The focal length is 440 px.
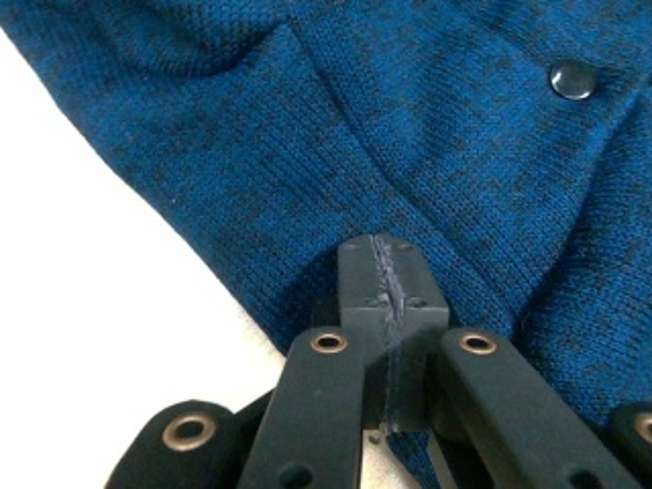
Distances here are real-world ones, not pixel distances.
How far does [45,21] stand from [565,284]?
0.161 meters

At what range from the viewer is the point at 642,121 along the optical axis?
0.128 meters

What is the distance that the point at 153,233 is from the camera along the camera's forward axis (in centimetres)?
12.0

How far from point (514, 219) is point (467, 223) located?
0.013 metres

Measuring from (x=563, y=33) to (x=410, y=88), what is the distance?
0.054 m

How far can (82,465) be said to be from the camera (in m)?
0.106

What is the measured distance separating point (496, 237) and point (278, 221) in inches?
2.34

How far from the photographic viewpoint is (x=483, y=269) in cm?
10.6

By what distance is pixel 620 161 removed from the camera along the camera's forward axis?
0.410 ft

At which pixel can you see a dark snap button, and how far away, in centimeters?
[569,78], 13.4 centimeters

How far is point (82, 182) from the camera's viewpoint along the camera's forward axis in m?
0.123

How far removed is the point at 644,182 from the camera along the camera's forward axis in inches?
4.77

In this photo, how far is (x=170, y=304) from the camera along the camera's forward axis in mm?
116

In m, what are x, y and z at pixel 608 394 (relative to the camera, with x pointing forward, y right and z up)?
(0.088, 0.057, -0.030)

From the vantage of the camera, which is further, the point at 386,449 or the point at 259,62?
the point at 259,62

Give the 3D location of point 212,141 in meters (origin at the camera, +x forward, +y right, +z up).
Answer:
(0.126, -0.032, 0.029)

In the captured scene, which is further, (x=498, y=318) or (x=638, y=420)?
(x=498, y=318)

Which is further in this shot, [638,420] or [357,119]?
[357,119]
